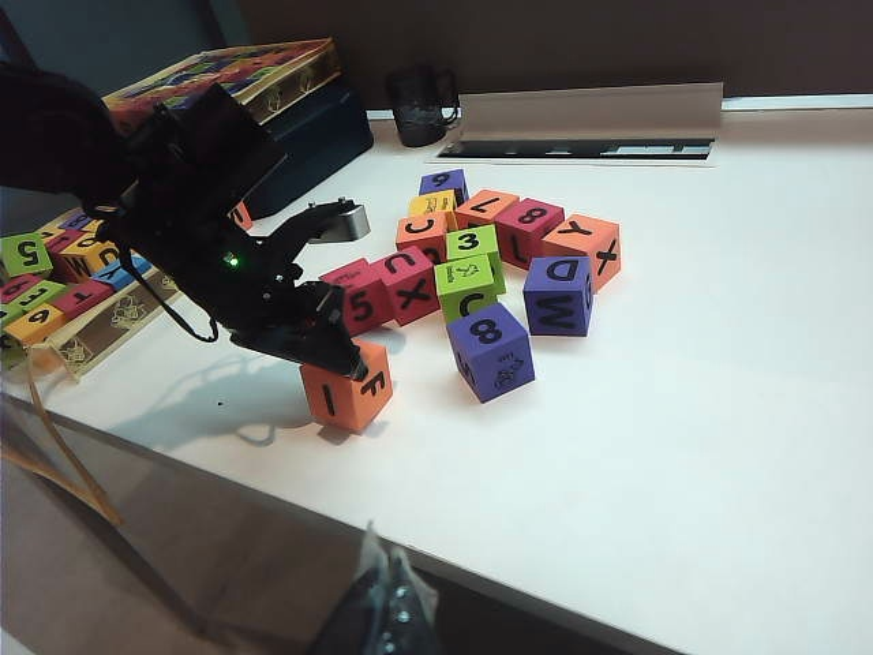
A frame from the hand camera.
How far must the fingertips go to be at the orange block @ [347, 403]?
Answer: Distance is 15.4 inches.
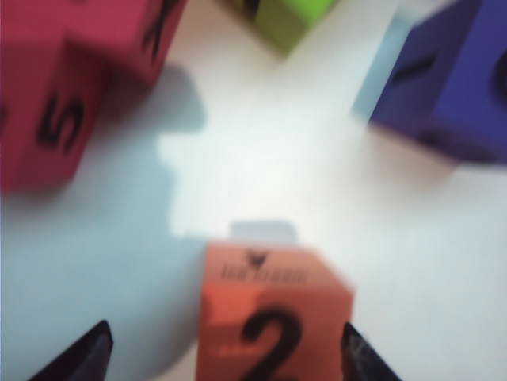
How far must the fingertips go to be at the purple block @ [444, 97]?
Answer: Distance is 3.8 inches.
